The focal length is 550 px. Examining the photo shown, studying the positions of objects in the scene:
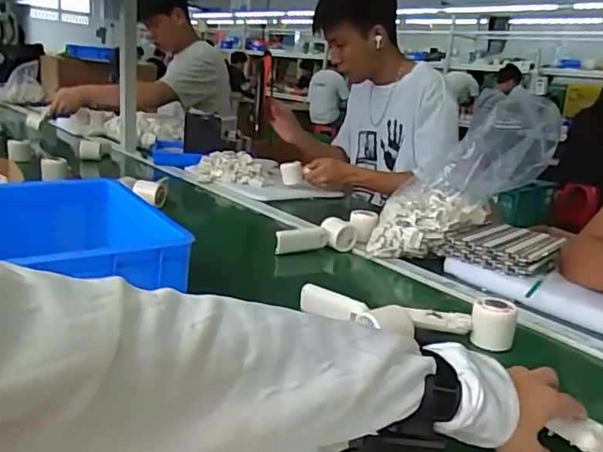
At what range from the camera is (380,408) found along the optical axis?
0.375m

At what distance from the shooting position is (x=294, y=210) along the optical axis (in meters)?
1.280

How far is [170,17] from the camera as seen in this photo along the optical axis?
2.106 metres

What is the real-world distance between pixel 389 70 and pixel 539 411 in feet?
3.753

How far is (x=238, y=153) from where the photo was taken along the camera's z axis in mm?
1574

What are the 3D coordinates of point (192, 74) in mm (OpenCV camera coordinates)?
(-416, -580, 2143)

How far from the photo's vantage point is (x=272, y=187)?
1.449 m

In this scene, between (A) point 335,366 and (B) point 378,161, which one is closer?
(A) point 335,366

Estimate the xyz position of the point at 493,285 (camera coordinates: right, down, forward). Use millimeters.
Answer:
(319, 99, 904)

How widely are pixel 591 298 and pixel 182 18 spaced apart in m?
1.811

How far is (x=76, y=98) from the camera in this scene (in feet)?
6.775

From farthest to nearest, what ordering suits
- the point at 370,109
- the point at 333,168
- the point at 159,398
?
the point at 370,109
the point at 333,168
the point at 159,398

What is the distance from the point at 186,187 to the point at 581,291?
999mm

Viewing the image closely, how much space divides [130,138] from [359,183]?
81.3 cm

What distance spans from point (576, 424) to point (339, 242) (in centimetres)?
57.4

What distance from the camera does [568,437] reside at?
50.6 cm

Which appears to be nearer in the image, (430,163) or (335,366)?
(335,366)

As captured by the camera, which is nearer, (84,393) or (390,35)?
(84,393)

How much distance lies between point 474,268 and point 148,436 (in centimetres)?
73.6

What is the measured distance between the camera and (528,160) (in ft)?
3.481

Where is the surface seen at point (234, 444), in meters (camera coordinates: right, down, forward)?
(-0.040, 0.130, 0.325)

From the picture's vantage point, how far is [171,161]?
1.609 meters

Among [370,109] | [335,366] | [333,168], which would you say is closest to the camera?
[335,366]
